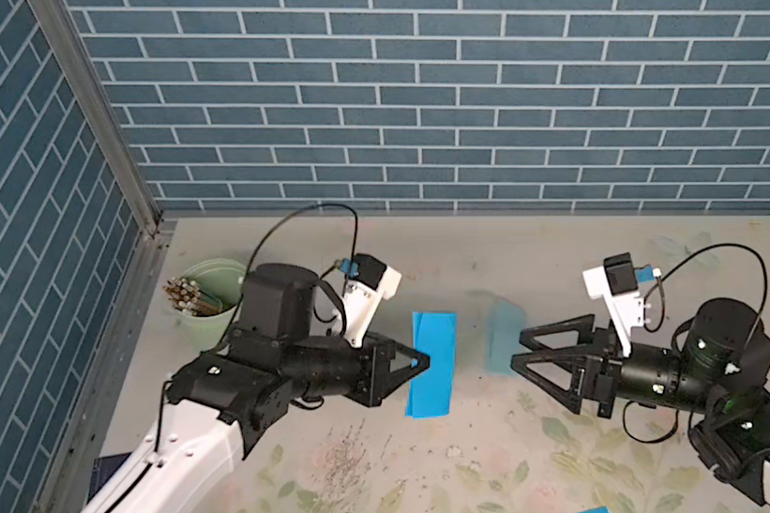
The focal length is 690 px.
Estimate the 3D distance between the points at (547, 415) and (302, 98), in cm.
61.5
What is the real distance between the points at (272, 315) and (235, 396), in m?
0.078
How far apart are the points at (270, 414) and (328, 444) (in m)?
0.385
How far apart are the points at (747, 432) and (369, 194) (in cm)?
81.3
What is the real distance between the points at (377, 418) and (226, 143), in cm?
53.6
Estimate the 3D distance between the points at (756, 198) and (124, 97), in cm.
108.3
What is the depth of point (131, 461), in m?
0.498
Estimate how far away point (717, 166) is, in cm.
118.6
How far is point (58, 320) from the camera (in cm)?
98.4
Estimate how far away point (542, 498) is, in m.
0.908
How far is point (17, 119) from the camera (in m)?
0.894
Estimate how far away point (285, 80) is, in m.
1.058
